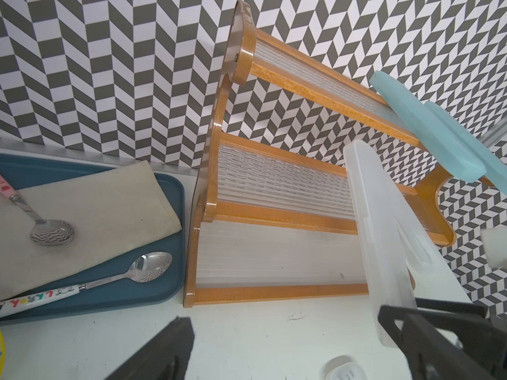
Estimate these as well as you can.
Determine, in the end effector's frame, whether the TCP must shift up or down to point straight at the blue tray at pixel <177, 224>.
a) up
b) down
b

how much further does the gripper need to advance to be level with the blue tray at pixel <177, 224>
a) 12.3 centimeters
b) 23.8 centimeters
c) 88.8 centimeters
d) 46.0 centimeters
b

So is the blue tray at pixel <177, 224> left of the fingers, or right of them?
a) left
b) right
a

